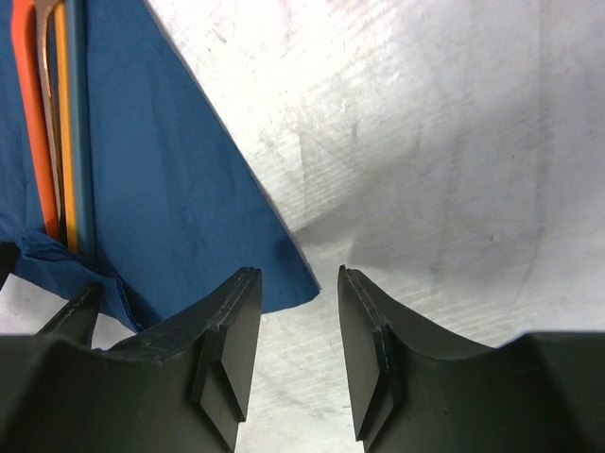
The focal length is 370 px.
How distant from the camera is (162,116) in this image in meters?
0.15

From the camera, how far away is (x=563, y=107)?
11.2cm

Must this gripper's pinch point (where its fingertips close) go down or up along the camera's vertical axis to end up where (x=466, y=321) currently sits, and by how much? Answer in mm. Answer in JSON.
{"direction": "down", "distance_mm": 21}

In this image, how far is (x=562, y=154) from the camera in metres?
0.12

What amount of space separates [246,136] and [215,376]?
3.82 inches

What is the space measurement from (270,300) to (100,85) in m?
0.12

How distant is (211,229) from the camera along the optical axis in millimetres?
170

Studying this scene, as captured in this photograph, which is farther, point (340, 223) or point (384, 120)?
point (340, 223)

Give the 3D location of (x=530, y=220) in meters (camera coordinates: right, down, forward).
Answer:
(0.081, -0.002, 0.129)

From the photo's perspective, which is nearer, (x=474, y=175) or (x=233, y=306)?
(x=233, y=306)

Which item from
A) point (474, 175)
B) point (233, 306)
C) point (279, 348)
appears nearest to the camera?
point (233, 306)

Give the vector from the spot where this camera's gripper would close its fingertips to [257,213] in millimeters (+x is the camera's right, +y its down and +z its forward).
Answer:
(-15, -24, 11)

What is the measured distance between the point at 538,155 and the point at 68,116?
0.19 meters

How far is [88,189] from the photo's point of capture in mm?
178

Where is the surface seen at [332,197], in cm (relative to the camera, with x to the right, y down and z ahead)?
(1.3, -1.1, 14.7)

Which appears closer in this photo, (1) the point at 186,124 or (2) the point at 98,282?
(1) the point at 186,124

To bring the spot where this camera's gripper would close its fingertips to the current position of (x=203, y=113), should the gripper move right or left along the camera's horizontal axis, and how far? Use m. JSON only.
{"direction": "left", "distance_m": 0.035}

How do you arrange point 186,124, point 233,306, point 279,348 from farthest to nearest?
point 279,348, point 186,124, point 233,306

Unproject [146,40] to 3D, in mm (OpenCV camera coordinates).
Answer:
(-58, -70, 140)

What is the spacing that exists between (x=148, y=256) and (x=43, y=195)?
6.1cm

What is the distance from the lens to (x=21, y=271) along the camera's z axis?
0.22 meters

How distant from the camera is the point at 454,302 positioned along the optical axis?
152 mm

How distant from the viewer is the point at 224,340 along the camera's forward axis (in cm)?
8.3

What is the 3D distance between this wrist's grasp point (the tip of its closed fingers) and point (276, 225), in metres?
0.02

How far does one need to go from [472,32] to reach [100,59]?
13.8 centimetres

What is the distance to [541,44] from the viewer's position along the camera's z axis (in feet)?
0.35

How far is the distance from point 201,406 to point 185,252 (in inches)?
4.78
